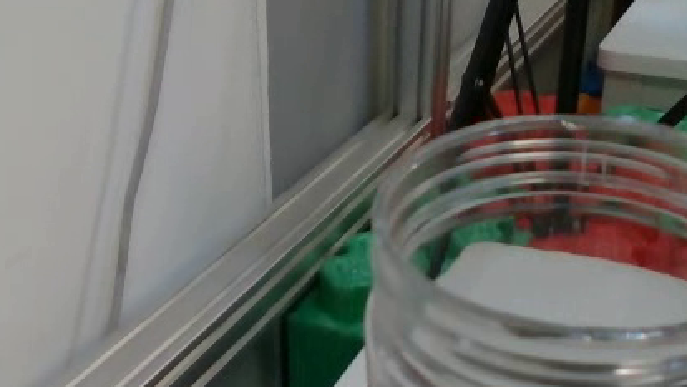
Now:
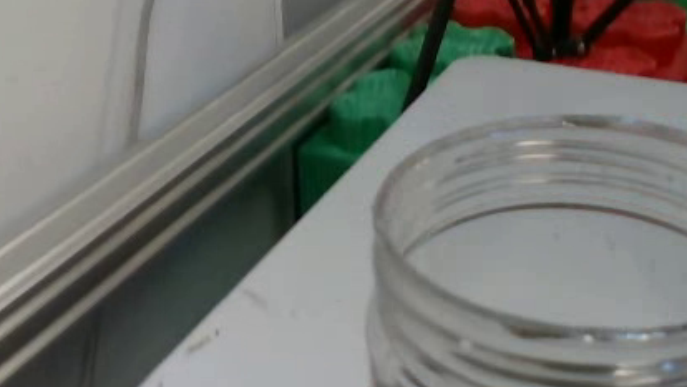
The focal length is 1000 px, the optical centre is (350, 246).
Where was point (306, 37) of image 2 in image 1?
[296, 196]
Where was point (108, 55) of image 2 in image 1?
[88, 236]
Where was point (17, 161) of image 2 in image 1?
out of view
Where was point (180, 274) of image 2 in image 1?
out of view
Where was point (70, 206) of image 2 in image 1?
out of view
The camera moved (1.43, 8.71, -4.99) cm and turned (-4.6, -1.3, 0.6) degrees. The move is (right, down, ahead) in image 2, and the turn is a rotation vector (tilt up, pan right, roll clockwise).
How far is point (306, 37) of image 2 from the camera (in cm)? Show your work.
Same point in image 1: (296, 196)
Lens distortion: small
Without the rotation = (296, 196) rotated by (4.6, 1.3, -0.6) degrees = (317, 116)
Disparity in y = 116 - 37 = 79 px
Pixels from centre = 116 - 246 = -130 px
Depth = (focal length · move down - pixels from centre · move ahead) / disparity = (1000 · 8.71 - (-130) · (-4.99)) / 79 = (8710 - 648.7) / 79 = 8061.3 / 79 = 102.0 cm
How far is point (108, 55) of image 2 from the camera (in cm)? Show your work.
Same point in image 1: (88, 236)
Lens distortion: small
Without the rotation = (88, 236) rotated by (4.6, 1.3, -0.6) degrees = (111, 158)
Disparity in y = 158 - 55 = 103 px
Pixels from centre = 158 - 246 = -88 px
Depth = (focal length · move down - pixels from centre · move ahead) / disparity = (1000 · 8.71 - (-88) · (-4.99)) / 103 = (8710 - 439.12) / 103 = 8270.88 / 103 = 80.3 cm
